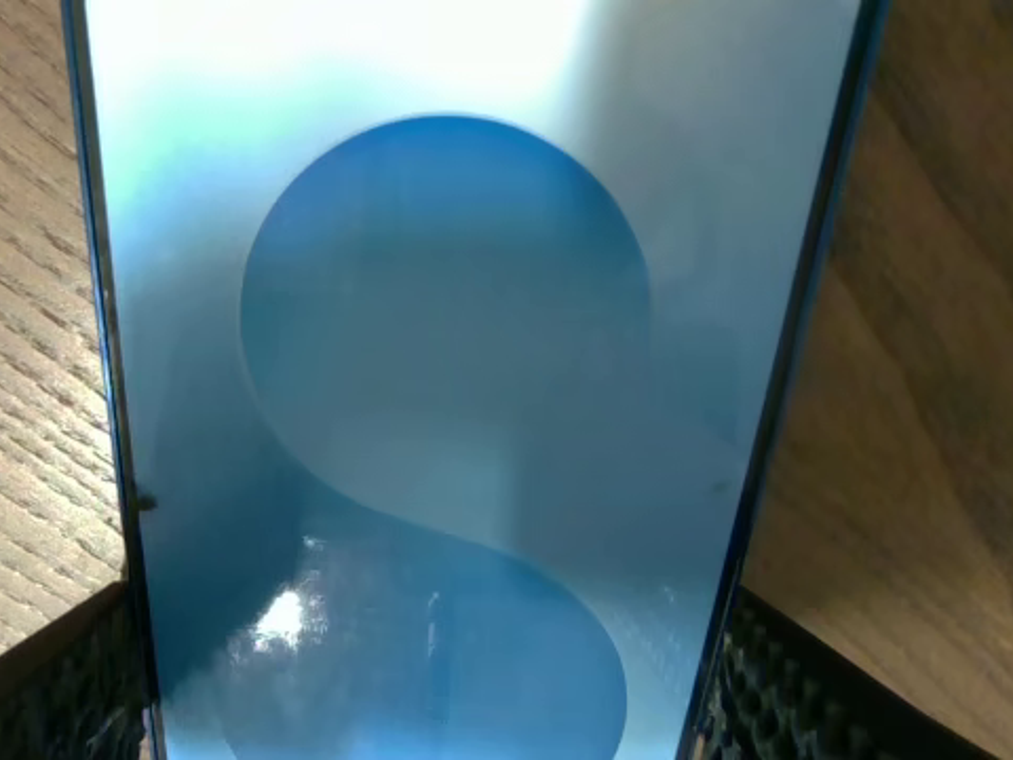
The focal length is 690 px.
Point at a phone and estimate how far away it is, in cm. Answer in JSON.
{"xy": [459, 210], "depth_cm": 7.5}
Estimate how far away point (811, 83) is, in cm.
7.2
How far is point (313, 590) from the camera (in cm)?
9.0
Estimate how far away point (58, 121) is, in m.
0.075
